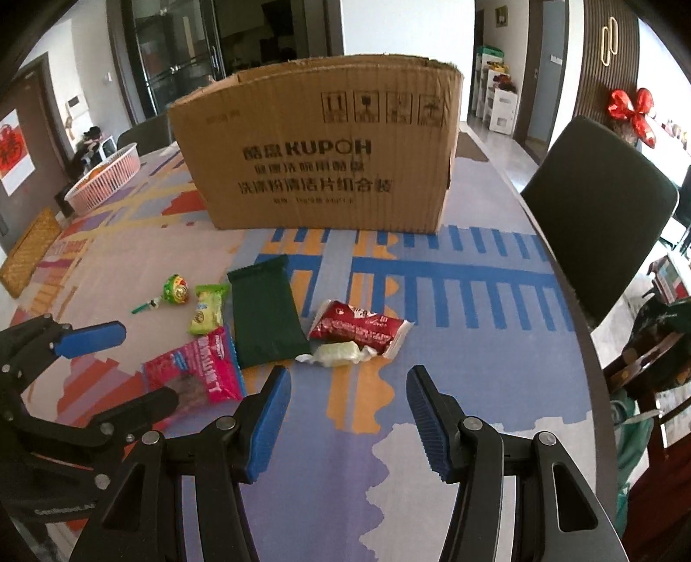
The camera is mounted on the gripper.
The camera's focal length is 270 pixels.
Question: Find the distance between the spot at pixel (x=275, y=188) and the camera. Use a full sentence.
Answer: The spot at pixel (x=275, y=188) lies at roughly 22.0cm from the camera.

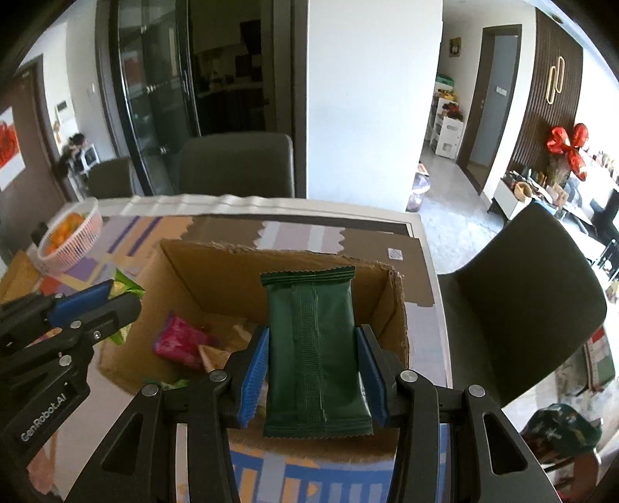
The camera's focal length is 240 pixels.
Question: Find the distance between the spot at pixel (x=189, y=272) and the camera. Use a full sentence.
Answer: The spot at pixel (x=189, y=272) lies at roughly 23.8cm from the camera.

